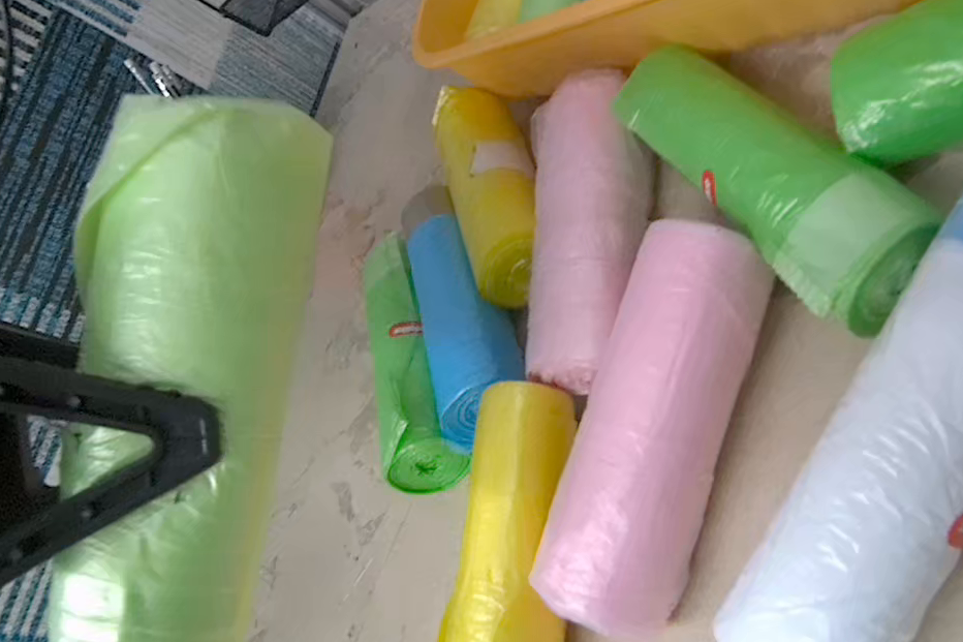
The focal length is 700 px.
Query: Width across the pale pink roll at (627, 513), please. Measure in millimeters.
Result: 49
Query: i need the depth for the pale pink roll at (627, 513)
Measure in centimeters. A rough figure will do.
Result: 23
